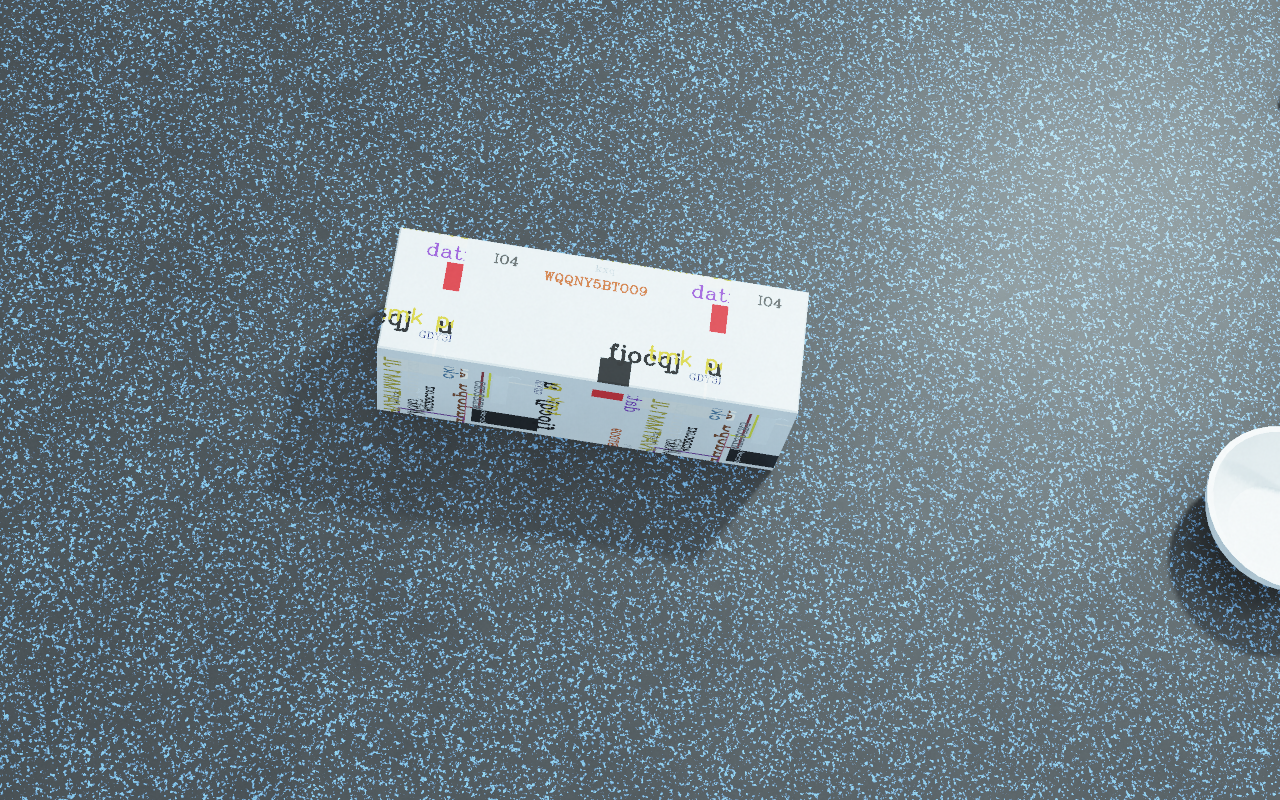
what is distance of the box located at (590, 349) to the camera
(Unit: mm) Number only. 967
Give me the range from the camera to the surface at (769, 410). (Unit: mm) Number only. 967
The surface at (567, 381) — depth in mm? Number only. 965
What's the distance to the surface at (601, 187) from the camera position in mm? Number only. 1088
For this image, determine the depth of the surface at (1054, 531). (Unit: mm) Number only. 1034
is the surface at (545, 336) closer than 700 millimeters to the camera no
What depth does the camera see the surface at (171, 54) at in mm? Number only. 1092
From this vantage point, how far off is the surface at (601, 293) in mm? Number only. 981
